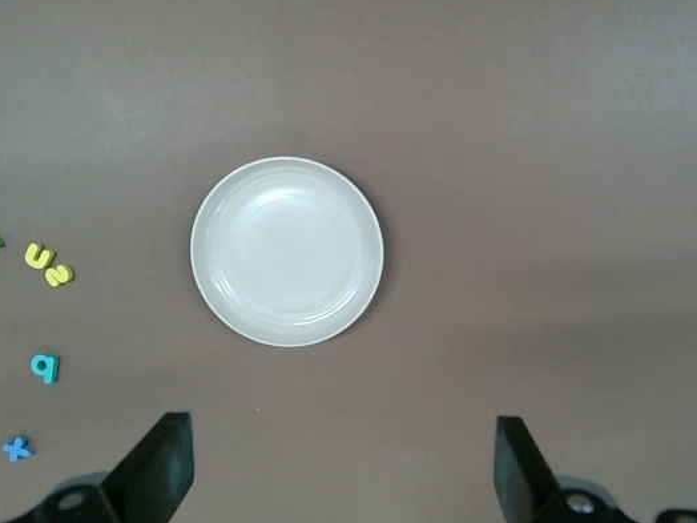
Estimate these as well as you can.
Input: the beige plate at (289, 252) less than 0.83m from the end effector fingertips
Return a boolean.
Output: True
